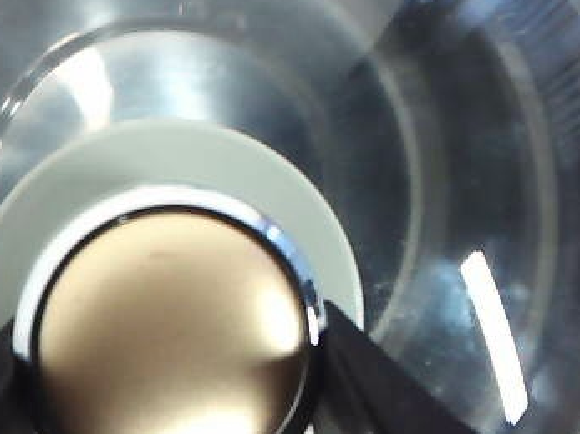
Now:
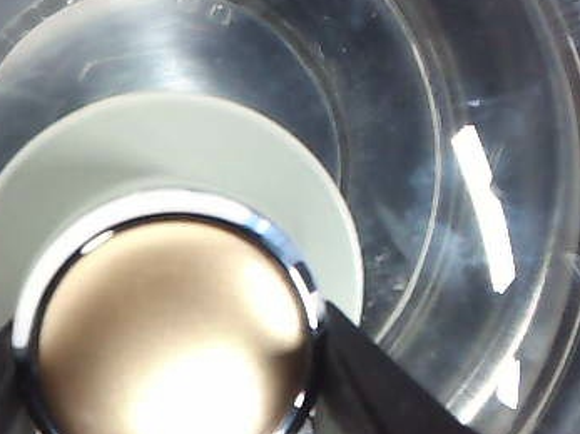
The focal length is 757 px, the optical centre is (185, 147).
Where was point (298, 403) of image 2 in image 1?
moved
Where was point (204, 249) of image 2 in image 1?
moved
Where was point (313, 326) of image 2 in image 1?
moved
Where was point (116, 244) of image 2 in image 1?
moved
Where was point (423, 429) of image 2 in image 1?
on the gripper
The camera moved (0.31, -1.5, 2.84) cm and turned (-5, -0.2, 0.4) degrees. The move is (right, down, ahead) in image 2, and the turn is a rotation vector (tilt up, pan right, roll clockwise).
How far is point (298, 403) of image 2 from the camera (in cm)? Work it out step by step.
Match in image 1: it moved, so can't triangulate
Depth by eye ≈ 10.6 cm
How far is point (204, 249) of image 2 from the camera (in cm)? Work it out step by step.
Match in image 1: it moved, so can't triangulate
Depth by eye ≈ 10.4 cm
